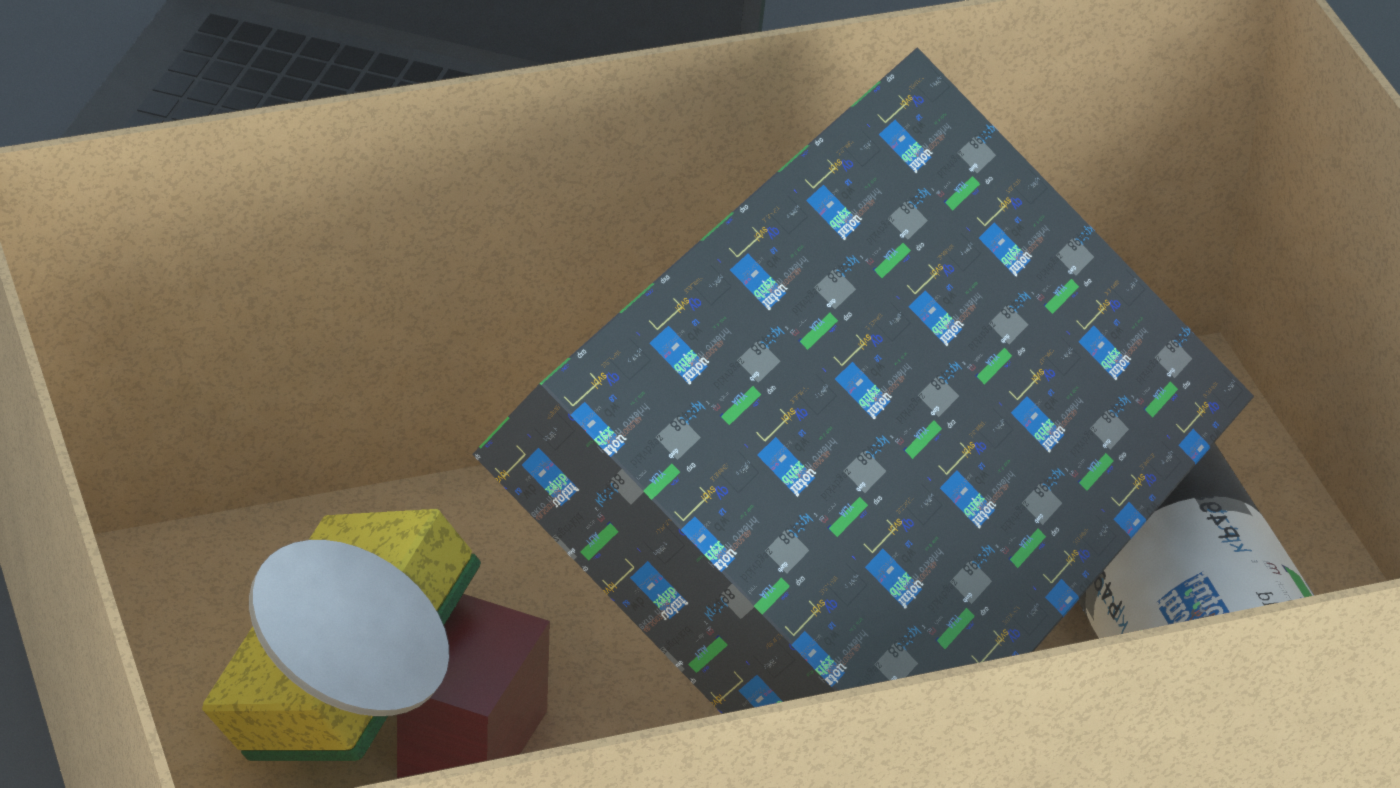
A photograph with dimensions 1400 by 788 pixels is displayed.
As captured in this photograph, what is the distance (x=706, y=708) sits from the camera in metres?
1.73

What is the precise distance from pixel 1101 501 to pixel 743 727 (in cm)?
25.6

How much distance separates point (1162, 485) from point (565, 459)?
27.2 cm

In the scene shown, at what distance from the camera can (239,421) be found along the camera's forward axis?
1783 mm

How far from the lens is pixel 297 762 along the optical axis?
1694 millimetres

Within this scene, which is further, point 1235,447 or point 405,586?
point 1235,447

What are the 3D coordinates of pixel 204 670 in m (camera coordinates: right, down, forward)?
(-0.214, 0.119, 1.734)

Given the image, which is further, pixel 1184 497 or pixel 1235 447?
pixel 1235 447

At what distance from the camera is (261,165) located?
1698 millimetres

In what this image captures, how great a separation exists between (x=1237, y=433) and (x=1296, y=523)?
6.6 centimetres

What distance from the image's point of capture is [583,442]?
150.0cm

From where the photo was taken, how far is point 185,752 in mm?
1695

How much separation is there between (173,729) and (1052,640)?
1.270ft

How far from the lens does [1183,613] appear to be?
5.495 feet

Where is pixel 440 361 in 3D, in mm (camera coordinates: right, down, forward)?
(-116, -15, 1799)

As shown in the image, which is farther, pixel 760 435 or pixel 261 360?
pixel 261 360

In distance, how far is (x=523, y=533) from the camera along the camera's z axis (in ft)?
5.94

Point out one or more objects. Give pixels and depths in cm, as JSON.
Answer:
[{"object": "box", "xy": [869, 415], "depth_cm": 157.5}]
